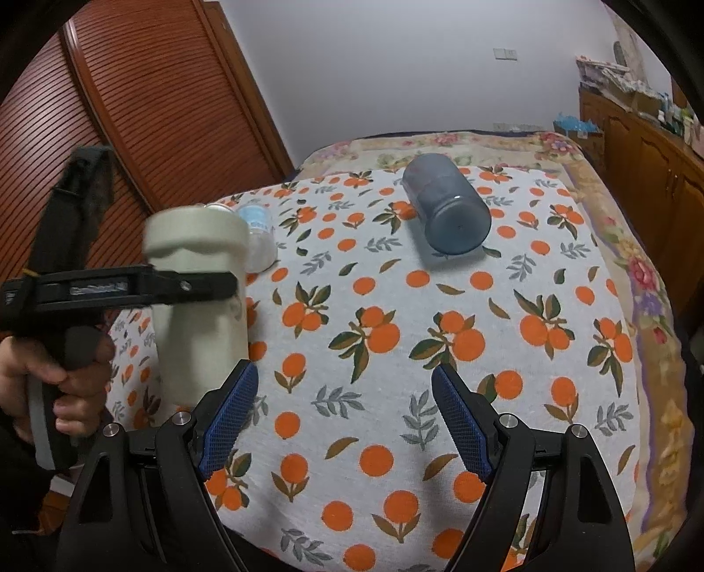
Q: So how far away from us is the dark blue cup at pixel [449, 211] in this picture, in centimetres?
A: The depth is 19.9 cm.
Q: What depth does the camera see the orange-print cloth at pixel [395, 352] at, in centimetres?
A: It's roughly 19.1 cm from the lens.
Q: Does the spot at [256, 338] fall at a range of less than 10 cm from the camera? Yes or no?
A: No
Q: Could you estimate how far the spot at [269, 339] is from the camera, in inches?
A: The depth is 9.2 in.
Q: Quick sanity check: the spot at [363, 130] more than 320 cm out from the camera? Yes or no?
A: No
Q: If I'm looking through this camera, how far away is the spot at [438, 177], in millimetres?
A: About 222 mm from the camera.
